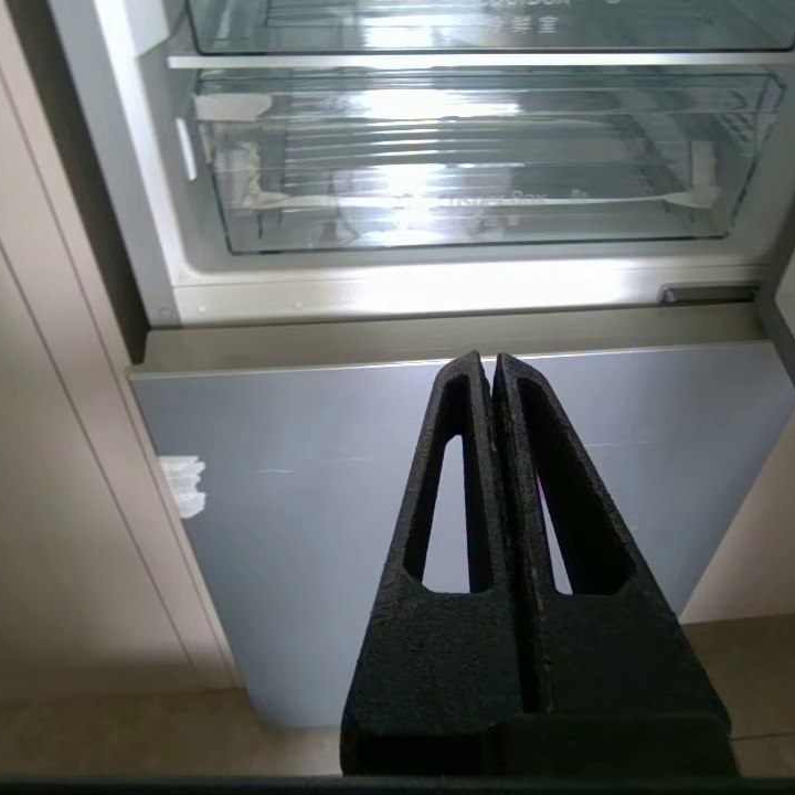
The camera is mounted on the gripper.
What would the fridge drawer at (364, 158) measure tip to tip? No need to be exact. around 44 cm
Can I get the width of the fridge drawer at (364, 158)? No need to be exact. around 14 cm
